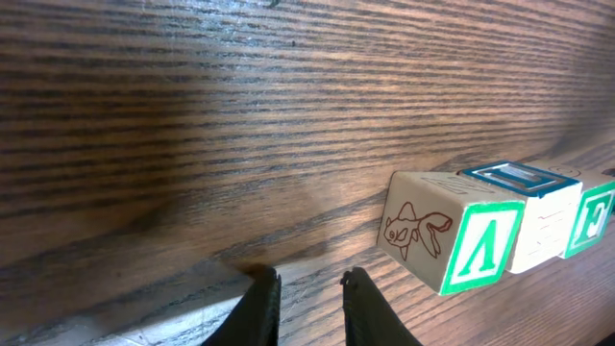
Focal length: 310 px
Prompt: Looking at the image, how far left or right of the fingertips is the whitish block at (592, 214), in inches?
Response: right by 4.5in

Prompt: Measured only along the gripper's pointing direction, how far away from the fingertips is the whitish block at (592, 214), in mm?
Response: approx. 33mm

